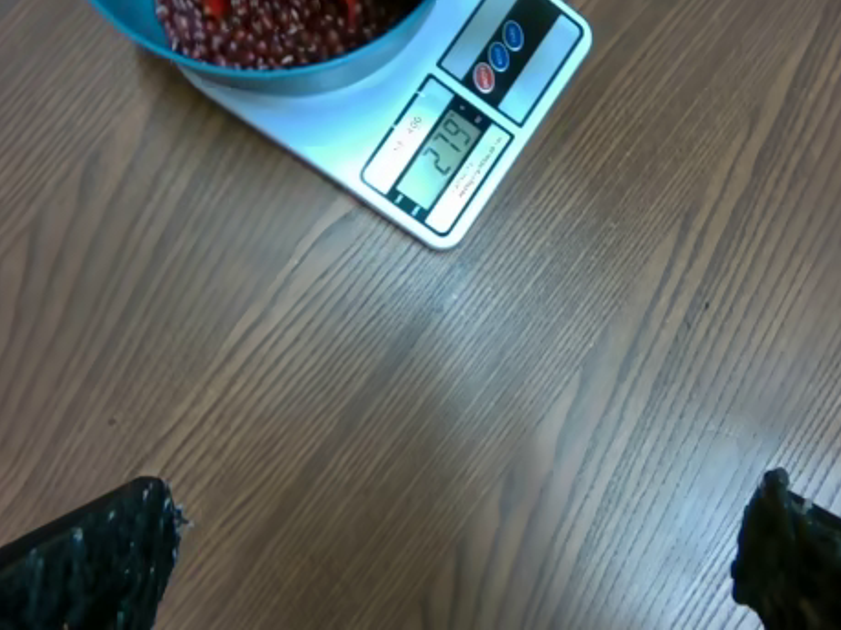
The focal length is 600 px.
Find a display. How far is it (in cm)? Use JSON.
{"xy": [442, 152], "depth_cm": 31.3}
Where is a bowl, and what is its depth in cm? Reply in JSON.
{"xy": [328, 79], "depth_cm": 25.3}
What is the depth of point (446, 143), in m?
0.313
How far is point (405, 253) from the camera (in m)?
0.326
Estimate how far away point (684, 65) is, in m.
0.347
